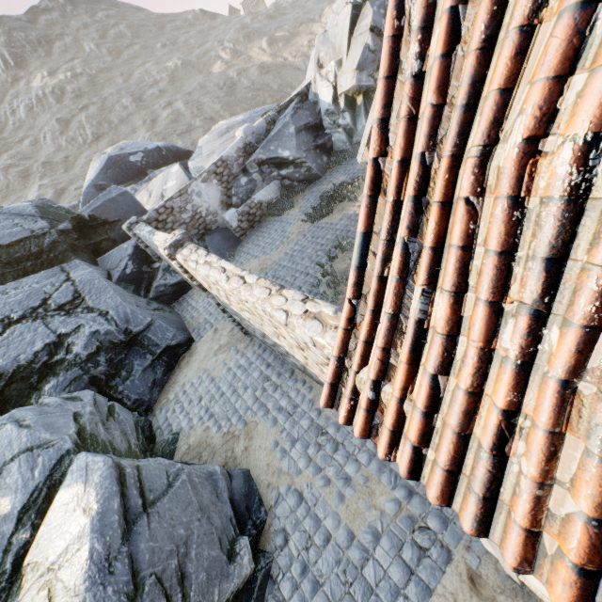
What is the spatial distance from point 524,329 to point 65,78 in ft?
297

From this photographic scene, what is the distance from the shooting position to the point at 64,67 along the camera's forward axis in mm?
66688

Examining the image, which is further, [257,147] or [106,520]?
[257,147]

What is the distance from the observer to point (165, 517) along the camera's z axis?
4082mm

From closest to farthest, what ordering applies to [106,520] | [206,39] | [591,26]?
1. [591,26]
2. [106,520]
3. [206,39]

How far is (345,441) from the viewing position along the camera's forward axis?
5133mm

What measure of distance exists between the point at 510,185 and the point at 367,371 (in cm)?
129

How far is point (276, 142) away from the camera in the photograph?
13.2 meters

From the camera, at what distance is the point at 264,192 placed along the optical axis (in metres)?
13.5

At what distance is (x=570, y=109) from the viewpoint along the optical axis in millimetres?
1146

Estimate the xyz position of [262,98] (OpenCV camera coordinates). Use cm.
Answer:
(-543, -2889, 4291)

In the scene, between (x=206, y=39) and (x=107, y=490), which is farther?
(x=206, y=39)

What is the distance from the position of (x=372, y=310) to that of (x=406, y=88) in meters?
1.27

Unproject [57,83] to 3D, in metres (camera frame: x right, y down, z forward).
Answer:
(-49.13, -43.99, 60.81)

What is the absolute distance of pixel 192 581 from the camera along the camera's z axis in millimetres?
3658

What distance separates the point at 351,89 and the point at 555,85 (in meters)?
14.3

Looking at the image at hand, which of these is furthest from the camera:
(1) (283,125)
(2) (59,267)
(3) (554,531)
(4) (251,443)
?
(1) (283,125)

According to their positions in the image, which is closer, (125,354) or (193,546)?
(193,546)

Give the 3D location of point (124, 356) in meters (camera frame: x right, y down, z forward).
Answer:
(-4.98, 1.58, 8.50)

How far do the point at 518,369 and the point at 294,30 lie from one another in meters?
73.3

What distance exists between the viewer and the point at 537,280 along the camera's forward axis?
1.20 metres

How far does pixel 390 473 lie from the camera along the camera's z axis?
4484 mm

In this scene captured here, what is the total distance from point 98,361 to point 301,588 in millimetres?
6998
